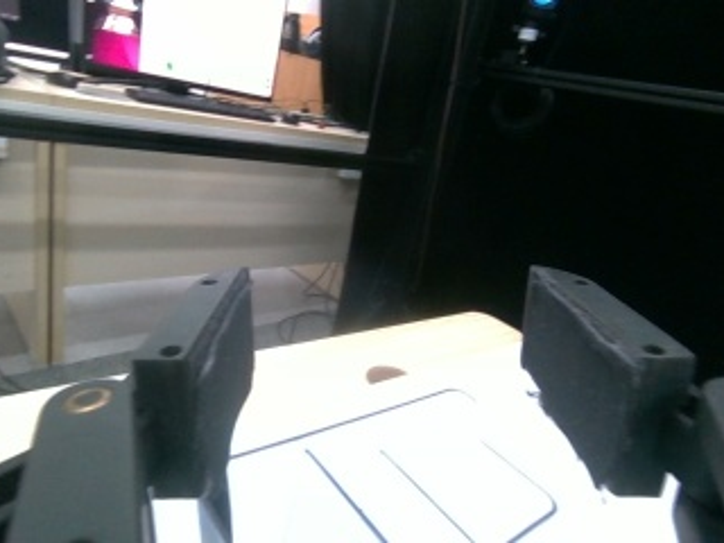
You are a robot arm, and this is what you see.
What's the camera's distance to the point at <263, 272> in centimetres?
Around 205 centimetres

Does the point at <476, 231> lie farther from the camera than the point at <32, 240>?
Yep

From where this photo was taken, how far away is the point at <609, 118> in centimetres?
Around 121 centimetres

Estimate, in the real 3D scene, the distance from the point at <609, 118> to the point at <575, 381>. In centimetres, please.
Around 131 centimetres

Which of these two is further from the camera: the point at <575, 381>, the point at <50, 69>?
The point at <50, 69>

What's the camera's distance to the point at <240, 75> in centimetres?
Around 168 centimetres

